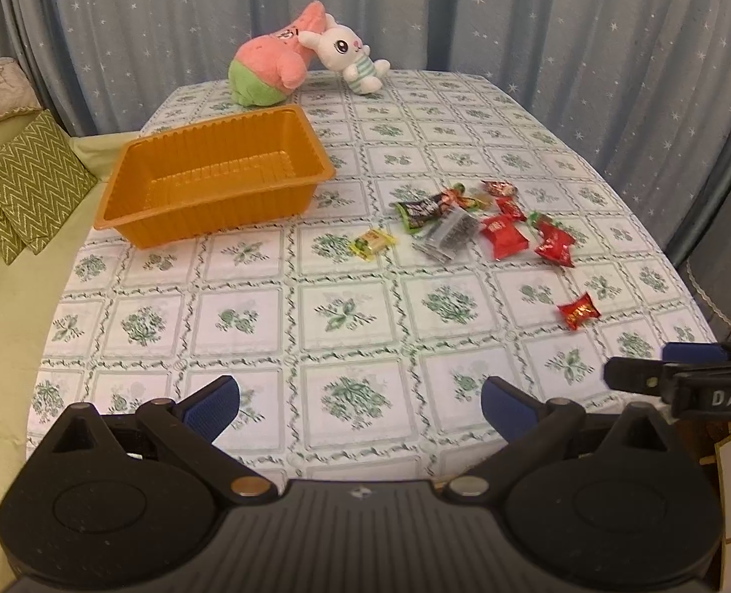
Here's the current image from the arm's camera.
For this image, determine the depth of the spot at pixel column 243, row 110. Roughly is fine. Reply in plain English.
That's 620 mm.
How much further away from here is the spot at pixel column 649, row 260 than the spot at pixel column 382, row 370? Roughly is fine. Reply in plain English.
Estimated 102 mm.
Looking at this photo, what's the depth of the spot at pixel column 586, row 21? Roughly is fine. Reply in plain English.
Somewhere near 658 mm.
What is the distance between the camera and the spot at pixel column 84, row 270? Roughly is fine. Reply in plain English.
Its depth is about 358 mm.
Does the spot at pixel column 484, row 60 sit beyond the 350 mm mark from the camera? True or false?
true
